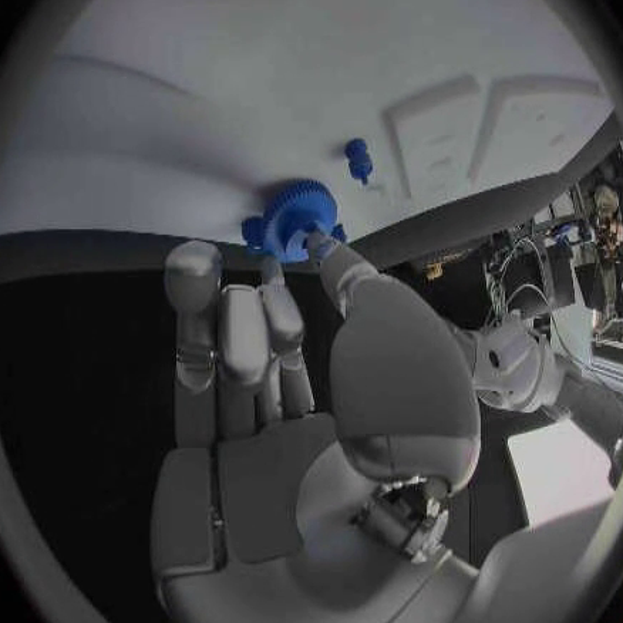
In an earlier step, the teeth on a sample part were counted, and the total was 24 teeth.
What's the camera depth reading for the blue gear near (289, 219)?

About 13.0 cm from the camera.

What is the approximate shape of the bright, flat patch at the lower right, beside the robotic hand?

Roughly rectangular

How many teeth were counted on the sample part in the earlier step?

24 teeth

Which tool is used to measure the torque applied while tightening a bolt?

A torque wrench

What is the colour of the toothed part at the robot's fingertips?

Blue

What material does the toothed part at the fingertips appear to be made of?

Plastic

